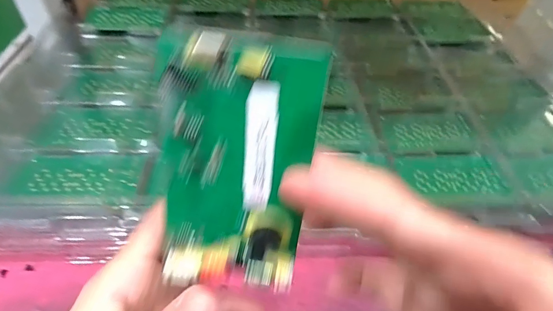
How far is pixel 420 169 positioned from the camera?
1.165 feet

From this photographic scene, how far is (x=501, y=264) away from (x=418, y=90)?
1.199 feet

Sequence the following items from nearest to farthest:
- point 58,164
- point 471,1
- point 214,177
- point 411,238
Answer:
point 411,238
point 214,177
point 58,164
point 471,1

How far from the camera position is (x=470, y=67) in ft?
1.554

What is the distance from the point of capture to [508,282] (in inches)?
4.38

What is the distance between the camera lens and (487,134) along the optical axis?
39.2 centimetres

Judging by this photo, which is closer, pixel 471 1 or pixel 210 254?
pixel 210 254

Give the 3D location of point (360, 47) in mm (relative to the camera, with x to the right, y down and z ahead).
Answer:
(118, -153, 509)

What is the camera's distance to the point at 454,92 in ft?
1.424

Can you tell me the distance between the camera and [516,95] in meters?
0.439

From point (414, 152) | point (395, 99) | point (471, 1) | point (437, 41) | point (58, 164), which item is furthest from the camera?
point (471, 1)

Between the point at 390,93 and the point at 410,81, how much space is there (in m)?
0.039

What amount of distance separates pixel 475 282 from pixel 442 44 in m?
0.481

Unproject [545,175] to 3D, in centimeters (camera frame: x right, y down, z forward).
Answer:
(26.7, 2.0, 35.7)

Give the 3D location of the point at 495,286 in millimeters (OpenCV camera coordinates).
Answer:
(69, 41, 113)

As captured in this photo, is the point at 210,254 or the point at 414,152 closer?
the point at 210,254

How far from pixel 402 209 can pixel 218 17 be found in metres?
0.485

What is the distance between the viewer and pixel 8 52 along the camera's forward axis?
1.718ft

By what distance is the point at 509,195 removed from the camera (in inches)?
13.26

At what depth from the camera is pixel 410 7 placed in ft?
1.895

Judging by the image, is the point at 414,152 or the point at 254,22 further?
the point at 254,22

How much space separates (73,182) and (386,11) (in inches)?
19.82

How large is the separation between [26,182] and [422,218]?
33.0 centimetres
